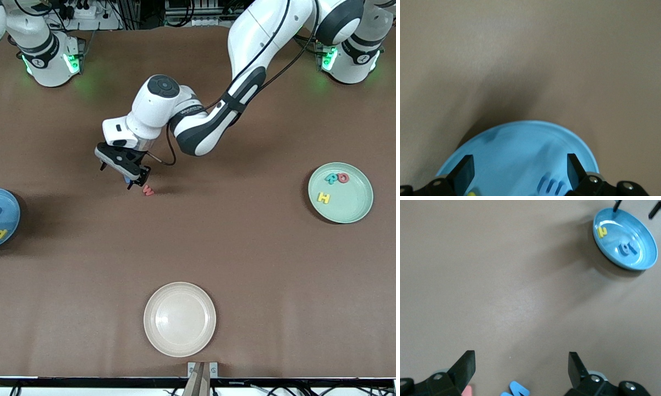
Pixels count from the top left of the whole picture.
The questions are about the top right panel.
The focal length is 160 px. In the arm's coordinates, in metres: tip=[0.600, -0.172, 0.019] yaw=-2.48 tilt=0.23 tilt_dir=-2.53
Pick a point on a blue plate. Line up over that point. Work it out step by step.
Blue plate: at (523, 143)
Spot straight below the gripper: (517, 147)
Gap right in the picture ≈ 0.007 m
Gap up in the picture ≈ 0.004 m
Picture right, in the arm's axes = (cos(yaw), sin(yaw)) = (cos(-2.48), sin(-2.48)) = (-0.789, -0.614)
Picture up, in the arm's axes = (-sin(yaw), cos(yaw)) = (0.614, -0.789)
Move = gap right · picture right + gap up · picture up = 0.007 · (-0.789, -0.614) + 0.004 · (0.614, -0.789) = (-0.003, -0.007) m
Target = tip + move = (0.600, -0.172) + (-0.003, -0.007) = (0.597, -0.179) m
Distance to move = √((-0.003)² + (-0.007)²) = 0.008 m
Lined up to begin with (within 0.02 m)? 0.008 < 0.02, so yes
